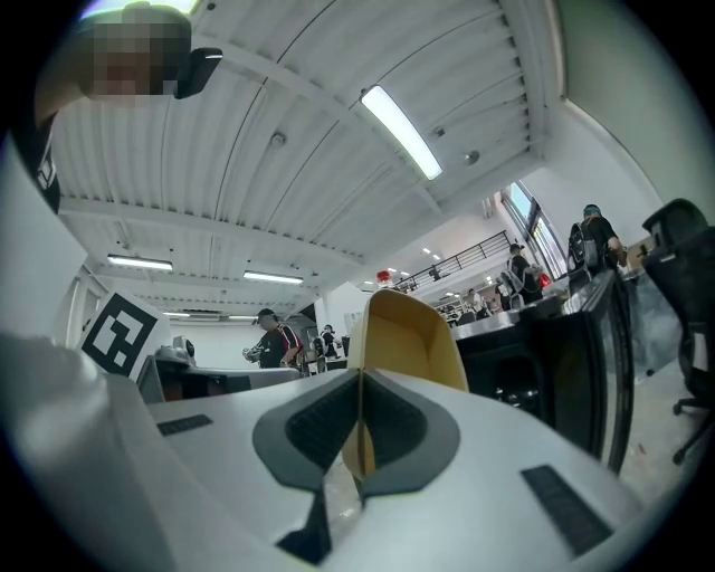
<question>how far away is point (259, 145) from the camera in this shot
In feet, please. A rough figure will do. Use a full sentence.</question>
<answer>In this image, the depth of point (259, 145) is roughly 4 feet.</answer>
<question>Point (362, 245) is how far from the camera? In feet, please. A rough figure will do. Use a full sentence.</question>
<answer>Point (362, 245) lies at roughly 11 feet from the camera.</answer>
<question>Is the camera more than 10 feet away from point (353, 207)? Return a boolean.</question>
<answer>False</answer>
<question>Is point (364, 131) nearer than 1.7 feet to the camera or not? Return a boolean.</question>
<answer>False</answer>
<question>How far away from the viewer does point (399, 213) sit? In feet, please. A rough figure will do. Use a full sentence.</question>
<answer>The camera sees point (399, 213) at a depth of 9 feet.</answer>
